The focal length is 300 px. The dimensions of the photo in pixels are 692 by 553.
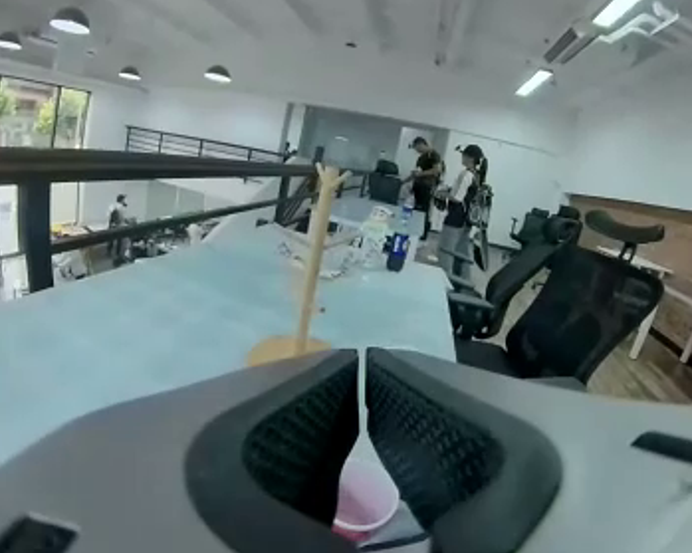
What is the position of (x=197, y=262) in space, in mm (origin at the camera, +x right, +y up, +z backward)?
(-425, 27, -822)

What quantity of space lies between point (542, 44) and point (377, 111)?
323.0 cm

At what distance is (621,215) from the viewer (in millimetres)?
3409

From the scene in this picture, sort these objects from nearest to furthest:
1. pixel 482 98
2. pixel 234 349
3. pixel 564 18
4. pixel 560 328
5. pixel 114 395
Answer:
pixel 114 395, pixel 234 349, pixel 560 328, pixel 564 18, pixel 482 98

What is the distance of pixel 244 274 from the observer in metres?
0.828

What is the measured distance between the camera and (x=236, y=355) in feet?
1.705

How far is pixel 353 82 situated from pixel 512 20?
3209mm

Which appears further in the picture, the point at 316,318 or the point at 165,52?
the point at 165,52

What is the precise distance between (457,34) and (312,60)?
118.75 inches

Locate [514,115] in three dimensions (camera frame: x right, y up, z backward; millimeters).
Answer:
(3333, 3005, -4760)

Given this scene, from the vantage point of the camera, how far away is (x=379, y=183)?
3944mm

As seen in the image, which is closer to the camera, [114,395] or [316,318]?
[114,395]

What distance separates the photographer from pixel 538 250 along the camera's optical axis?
162.3 centimetres

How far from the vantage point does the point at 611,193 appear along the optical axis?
3600 mm

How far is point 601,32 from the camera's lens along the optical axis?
173.7 centimetres

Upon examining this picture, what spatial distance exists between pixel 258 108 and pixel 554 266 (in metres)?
6.131

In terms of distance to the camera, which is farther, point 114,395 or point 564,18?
point 564,18

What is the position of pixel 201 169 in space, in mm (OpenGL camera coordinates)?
(-567, 392, -1045)

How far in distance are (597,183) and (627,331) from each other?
4.710 m

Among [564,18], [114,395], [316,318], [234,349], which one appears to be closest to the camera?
[114,395]

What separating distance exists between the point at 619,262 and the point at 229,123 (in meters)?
6.740

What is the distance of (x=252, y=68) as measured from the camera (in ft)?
17.154

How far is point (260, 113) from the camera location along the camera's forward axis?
18.078ft
